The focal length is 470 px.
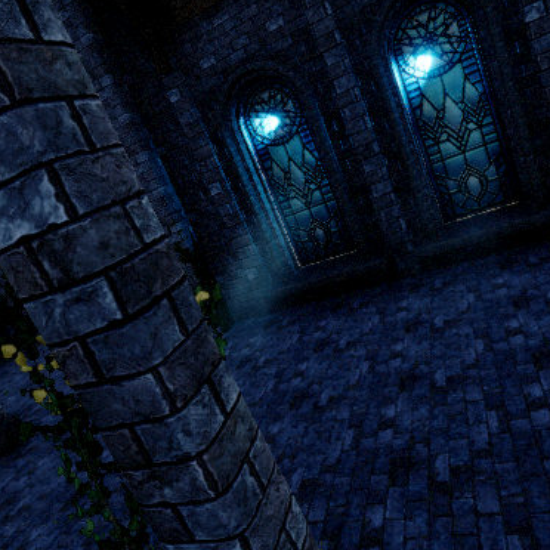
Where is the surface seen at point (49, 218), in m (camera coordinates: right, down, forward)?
(-0.76, -0.19, 1.57)

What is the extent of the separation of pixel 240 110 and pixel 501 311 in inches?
235

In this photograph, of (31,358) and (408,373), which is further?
(408,373)

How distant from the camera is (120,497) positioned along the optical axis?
5.96 meters

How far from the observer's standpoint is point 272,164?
31.5ft

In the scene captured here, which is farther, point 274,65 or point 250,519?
point 274,65

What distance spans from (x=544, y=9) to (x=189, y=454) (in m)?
8.20

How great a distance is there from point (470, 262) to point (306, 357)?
3.55 meters

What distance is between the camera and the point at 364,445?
511 centimetres

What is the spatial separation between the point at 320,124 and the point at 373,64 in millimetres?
1282

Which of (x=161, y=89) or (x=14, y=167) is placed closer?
(x=14, y=167)

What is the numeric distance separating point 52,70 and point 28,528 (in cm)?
654

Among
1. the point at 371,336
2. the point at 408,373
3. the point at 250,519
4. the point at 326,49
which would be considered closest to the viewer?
the point at 250,519

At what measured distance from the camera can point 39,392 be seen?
1.94 m

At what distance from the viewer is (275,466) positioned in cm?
224

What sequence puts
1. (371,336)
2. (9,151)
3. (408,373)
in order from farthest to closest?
(371,336)
(408,373)
(9,151)

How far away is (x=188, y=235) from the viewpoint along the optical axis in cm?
1001

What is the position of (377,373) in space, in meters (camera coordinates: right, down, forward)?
(1.36, 1.32, 6.38)

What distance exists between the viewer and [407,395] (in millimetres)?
5657

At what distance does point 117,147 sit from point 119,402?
1.00 m

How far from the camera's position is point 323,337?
8130mm

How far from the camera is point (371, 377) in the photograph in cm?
633

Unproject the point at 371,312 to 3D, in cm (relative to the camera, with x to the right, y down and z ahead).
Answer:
(167, 66, 832)
